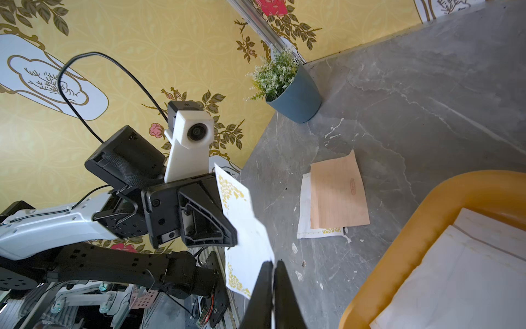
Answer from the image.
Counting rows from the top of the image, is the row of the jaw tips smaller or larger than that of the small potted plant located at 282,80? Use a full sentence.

The row number is larger for the jaw tips.

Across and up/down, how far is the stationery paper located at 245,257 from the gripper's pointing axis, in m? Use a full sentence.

The gripper should go 0.022 m to the left and 0.054 m down.

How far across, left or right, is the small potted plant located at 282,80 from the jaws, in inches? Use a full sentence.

The off-center distance of the small potted plant located at 282,80 from the gripper centerline is 1.1 in to the right.

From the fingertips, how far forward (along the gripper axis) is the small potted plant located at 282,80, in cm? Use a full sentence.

Only counting the approach direction, the small potted plant located at 282,80 is forward of the fingertip plane by 43.6 cm.

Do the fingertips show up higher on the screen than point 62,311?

Yes.

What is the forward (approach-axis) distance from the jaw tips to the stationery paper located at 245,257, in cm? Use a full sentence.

The remaining forward travel before the fingers are even with the stationery paper located at 245,257 is 5.1 cm.

